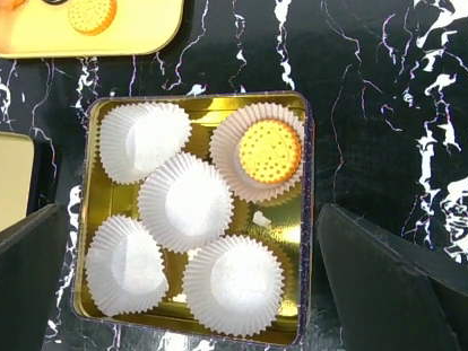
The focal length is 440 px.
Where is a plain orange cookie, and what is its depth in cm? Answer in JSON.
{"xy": [268, 150], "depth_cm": 33.3}
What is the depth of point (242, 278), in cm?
31.0
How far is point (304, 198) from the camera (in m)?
0.29
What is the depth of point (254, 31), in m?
0.37
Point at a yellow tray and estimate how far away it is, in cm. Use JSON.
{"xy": [35, 29], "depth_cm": 44.8}
